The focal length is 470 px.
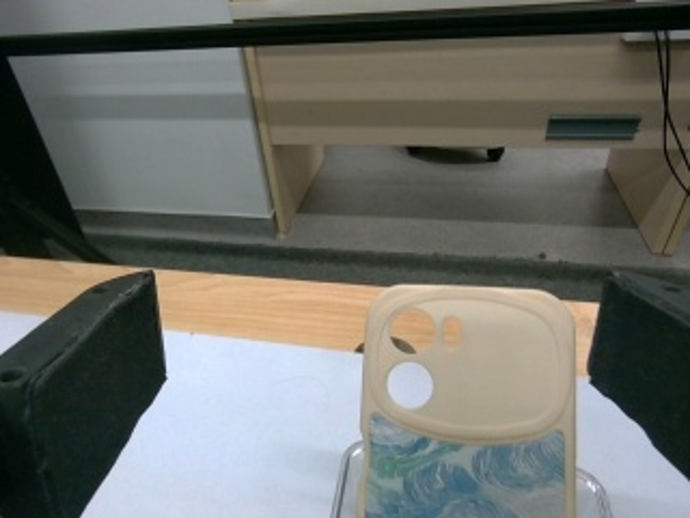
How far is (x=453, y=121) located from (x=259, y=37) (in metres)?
0.594

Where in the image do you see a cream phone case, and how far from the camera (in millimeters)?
(466, 411), 182 millimeters

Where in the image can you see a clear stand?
(350,475)

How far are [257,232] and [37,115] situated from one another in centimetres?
80.8

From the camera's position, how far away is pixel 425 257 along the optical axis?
1467 mm

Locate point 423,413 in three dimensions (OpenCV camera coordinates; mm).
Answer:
(31, 61, 185)

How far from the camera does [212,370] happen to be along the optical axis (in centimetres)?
33.0

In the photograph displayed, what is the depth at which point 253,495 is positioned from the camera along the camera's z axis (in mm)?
256

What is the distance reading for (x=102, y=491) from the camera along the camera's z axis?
0.263m

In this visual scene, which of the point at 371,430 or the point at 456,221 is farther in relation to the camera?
the point at 456,221

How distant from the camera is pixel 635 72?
1.115 m

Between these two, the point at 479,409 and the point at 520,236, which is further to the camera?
the point at 520,236

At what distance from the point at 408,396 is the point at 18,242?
1543mm

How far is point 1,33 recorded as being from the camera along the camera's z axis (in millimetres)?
1327

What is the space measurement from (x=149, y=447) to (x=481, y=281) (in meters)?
1.190

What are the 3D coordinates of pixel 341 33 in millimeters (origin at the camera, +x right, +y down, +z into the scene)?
(-6, -428, 886)

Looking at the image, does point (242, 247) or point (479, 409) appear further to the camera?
point (242, 247)

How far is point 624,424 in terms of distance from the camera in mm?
275

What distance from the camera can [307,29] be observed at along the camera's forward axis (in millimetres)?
894
